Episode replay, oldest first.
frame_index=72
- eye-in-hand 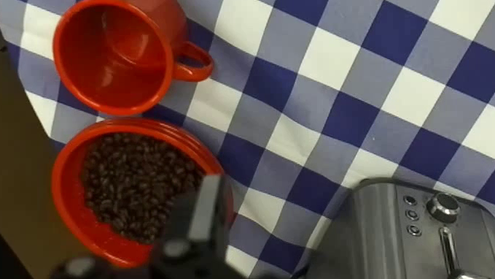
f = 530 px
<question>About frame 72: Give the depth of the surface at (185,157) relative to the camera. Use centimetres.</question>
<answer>49.2</answer>
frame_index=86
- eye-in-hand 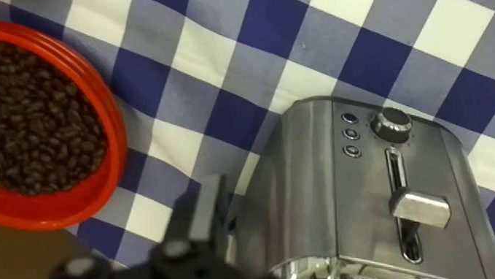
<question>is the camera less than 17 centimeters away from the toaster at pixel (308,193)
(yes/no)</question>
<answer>no</answer>
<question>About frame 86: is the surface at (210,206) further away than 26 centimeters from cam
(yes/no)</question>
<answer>no</answer>
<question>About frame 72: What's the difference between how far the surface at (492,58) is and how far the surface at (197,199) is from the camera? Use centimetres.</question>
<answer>29.8</answer>
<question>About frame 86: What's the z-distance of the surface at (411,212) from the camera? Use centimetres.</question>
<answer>28.3</answer>
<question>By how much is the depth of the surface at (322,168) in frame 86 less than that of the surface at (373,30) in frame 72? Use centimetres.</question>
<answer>10.9</answer>
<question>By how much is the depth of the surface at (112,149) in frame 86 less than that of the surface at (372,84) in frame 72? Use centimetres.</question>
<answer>9.6</answer>
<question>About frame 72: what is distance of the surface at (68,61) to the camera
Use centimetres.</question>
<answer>41.8</answer>
